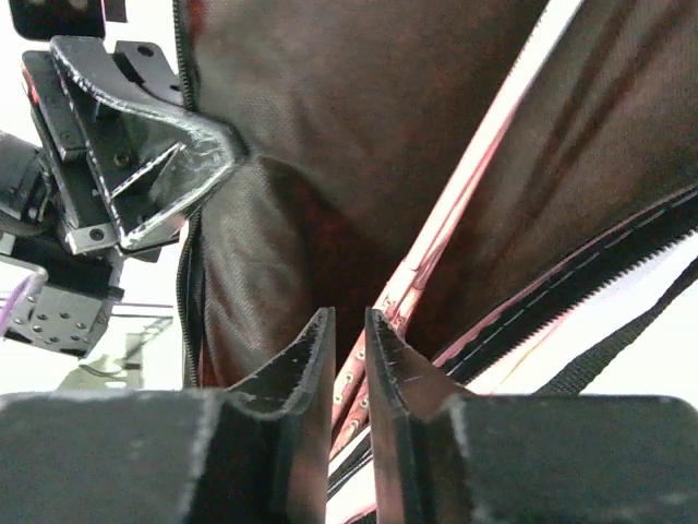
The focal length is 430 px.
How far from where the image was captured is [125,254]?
196 mm

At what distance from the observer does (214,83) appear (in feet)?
0.540

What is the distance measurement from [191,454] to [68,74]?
0.728ft

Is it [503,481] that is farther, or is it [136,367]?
[136,367]

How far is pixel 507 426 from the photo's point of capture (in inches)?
1.22

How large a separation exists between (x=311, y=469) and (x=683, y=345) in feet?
0.588

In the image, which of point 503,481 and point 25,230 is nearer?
point 503,481

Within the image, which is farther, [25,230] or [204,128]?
[25,230]

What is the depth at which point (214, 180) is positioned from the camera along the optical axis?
6.53 inches

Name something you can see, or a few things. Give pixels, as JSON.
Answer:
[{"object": "racket frames", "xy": [436, 251]}]

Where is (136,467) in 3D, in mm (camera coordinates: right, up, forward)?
(-15, -15, 30)

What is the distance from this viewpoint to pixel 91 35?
22.5cm

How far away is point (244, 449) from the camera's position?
1.67 inches

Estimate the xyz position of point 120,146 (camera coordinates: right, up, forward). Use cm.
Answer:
(-10.4, 5.1, 19.4)

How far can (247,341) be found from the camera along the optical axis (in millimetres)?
195

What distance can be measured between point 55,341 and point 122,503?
12.74 inches

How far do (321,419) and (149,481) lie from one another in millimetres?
64

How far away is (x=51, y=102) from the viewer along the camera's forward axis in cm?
19.2
